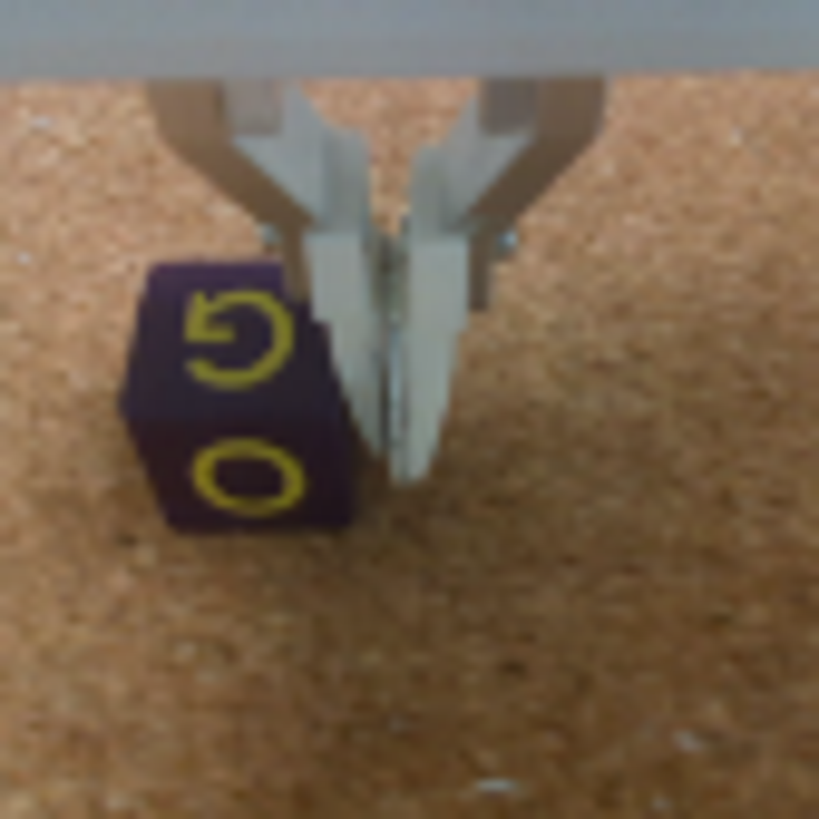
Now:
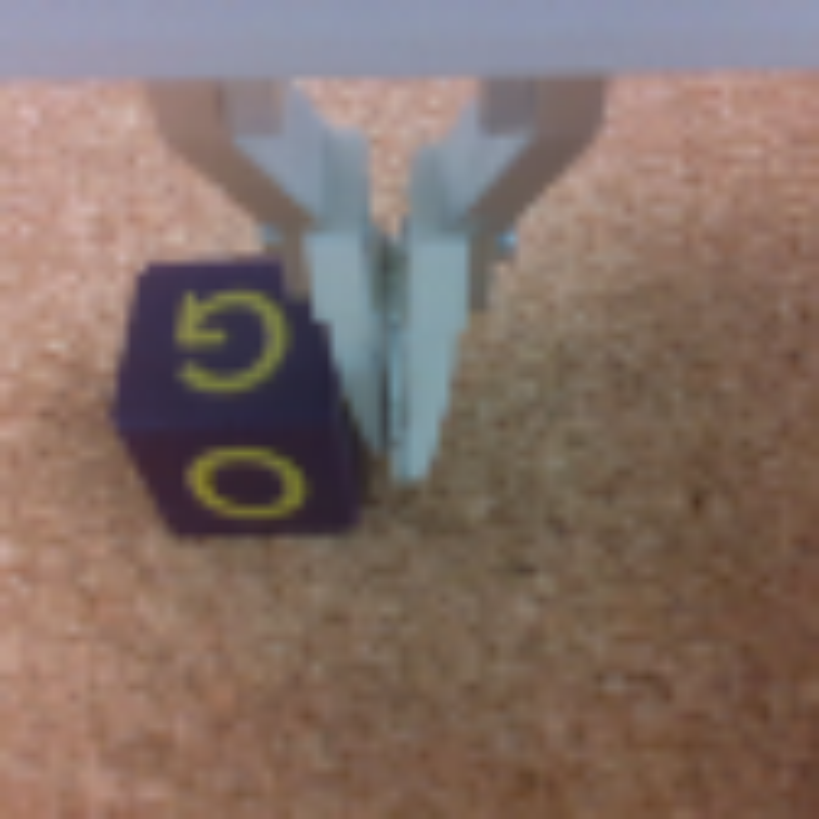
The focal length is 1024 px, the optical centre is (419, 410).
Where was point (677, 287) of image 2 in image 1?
hidden
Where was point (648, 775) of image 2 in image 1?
[193, 734]
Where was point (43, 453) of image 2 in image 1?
out of view
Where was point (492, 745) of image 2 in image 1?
[51, 706]
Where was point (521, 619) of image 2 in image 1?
[113, 588]
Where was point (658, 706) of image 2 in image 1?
[220, 671]
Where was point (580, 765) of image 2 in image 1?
[130, 725]
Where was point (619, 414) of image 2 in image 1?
hidden
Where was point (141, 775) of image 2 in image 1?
out of view
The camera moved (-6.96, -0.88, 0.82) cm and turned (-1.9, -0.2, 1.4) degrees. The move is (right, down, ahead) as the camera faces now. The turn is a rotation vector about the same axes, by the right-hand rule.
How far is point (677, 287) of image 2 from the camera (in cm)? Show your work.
Same point in image 1: hidden, so can't triangulate
Depth by eye ≈ 21.4 cm
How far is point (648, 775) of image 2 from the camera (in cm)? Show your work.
Same point in image 1: (193, 734)
Lens distortion: small
Corrected for the turn = (193, 734) rotated by (1.9, 0.2, -1.4) degrees = (206, 702)
Shift in x = 206 - 648 = -442 px
Pixels from centre = 206 - 419 = -213 px
Depth = (focal length * move right - pixels from centre * move ahead) / shift = (1024 * (-6.96) - (-213) * 0.82) / (-442) = (-7127.04 - (-174.66)) / (-442) = -6952.38 / (-442) = 15.7 cm
